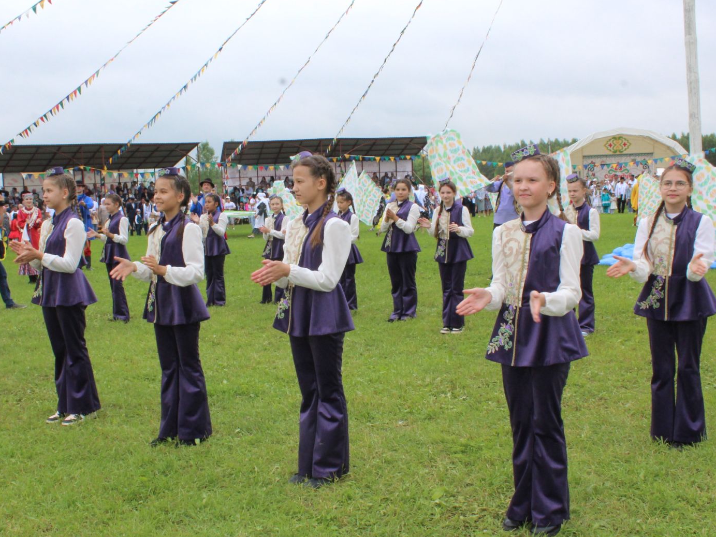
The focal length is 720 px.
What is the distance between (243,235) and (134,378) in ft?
61.5

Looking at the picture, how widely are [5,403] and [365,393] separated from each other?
10.7ft

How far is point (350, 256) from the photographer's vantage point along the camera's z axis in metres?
10.2

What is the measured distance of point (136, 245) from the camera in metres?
22.7

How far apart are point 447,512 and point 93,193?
1242 inches

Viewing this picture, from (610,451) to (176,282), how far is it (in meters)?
3.12

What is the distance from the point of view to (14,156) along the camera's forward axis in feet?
101

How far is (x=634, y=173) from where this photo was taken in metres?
37.2

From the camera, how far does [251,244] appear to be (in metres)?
22.1

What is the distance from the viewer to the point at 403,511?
162 inches

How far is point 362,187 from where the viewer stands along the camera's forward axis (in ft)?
47.2

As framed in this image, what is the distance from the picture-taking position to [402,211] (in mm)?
9493

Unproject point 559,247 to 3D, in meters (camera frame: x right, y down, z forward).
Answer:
(0.99, -0.10, 3.57)

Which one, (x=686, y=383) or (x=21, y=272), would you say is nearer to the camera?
(x=686, y=383)

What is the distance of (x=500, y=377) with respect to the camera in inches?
267

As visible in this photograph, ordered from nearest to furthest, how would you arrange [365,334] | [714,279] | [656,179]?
1. [656,179]
2. [365,334]
3. [714,279]

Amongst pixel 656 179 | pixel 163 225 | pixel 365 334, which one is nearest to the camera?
pixel 163 225

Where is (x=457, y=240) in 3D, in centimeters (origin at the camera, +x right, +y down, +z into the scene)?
(122, -34, 892)

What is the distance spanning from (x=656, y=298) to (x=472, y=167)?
5.29 m

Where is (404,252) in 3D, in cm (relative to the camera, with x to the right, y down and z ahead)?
(62, -22, 975)

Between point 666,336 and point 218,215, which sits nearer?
point 666,336

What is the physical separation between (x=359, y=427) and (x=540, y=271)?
246cm
